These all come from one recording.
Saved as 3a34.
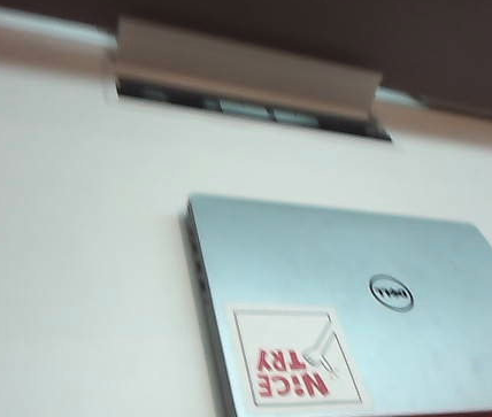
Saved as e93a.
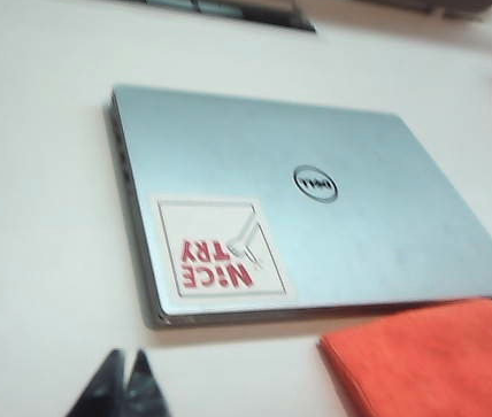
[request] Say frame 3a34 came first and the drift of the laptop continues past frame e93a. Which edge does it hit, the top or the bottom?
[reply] The top
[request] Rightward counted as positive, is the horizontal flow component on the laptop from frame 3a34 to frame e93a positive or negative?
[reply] Negative
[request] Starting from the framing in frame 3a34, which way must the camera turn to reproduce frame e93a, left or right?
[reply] Right
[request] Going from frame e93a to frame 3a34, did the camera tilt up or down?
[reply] Up
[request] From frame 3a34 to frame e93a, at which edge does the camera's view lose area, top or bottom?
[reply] Top
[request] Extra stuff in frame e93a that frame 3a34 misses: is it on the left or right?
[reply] Right
